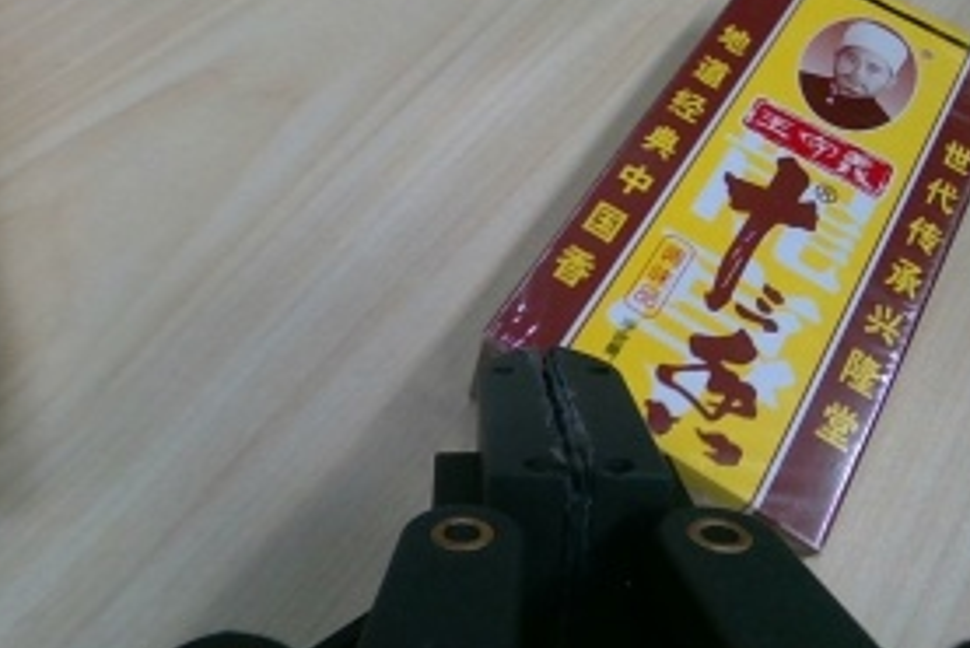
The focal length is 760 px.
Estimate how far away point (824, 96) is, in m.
0.15
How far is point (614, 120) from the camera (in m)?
0.17
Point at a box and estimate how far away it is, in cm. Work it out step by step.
Pixel: (765, 243)
Endpoints: (616, 157), (923, 311)
Size in pixels = √((923 − 616)² + (311 − 157)²) = 343 px
Real size ≈ 6.2 cm
Distance from the camera = focal length × real size / size in pixels = 760 × 6.2 / 343 = 13.7 cm
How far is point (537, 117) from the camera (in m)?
0.17
